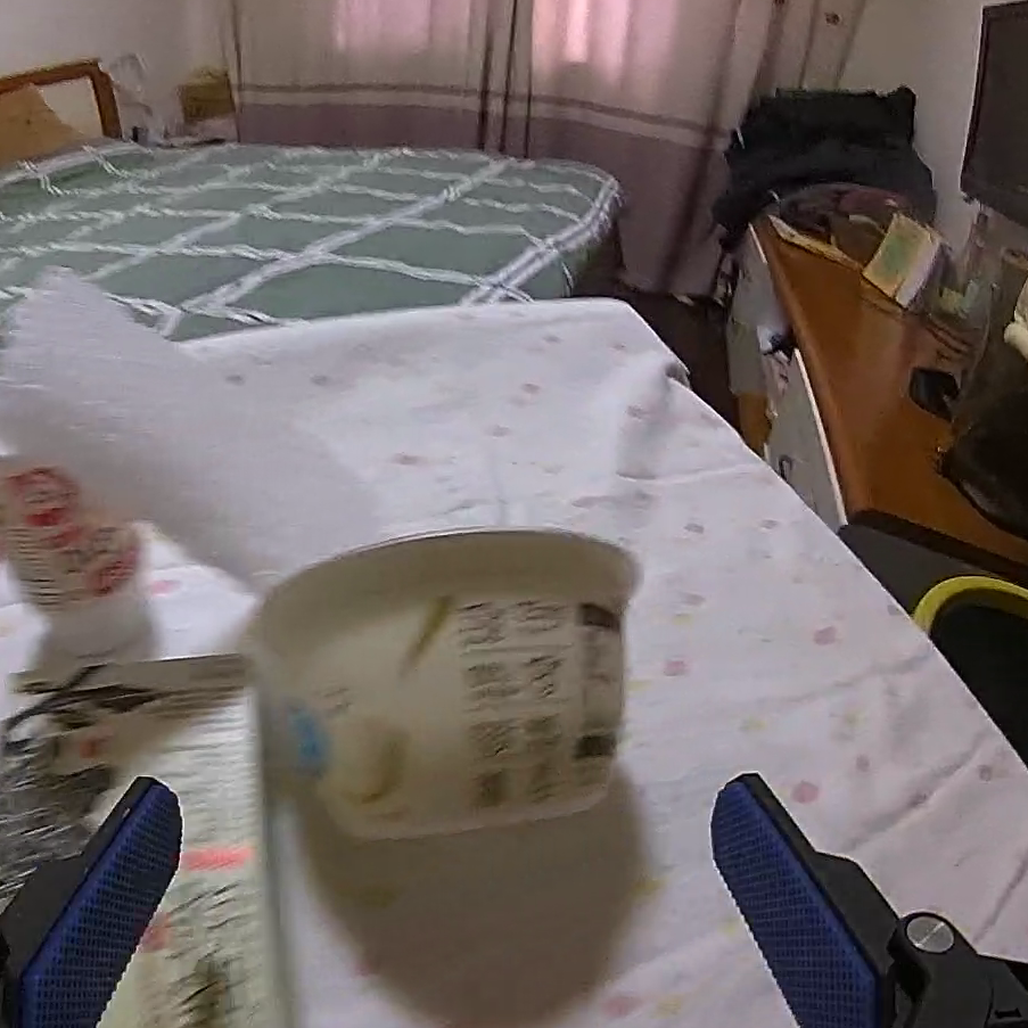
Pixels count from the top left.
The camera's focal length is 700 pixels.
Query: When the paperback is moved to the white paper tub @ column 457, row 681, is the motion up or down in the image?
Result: Up
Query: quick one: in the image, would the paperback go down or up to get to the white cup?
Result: Up
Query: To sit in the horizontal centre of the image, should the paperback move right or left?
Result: Right
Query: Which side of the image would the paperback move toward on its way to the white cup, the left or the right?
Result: Left
